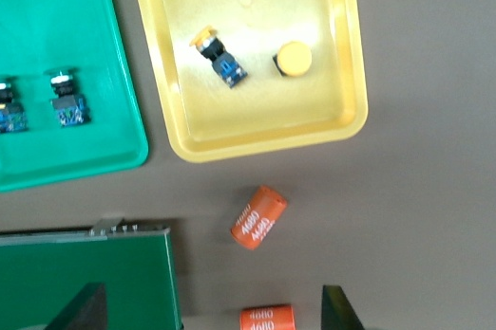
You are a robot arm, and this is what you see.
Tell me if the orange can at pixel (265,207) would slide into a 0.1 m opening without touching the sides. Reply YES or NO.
YES
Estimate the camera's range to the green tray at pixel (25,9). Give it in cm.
From the viewpoint of this photo, the green tray at pixel (25,9) is 48.7 cm away.
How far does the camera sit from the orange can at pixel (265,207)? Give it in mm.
In camera coordinates, the orange can at pixel (265,207) has a depth of 499 mm.
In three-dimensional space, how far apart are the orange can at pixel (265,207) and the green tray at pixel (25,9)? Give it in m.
The vector from the orange can at pixel (265,207) to the green tray at pixel (25,9) has a length of 0.417 m.
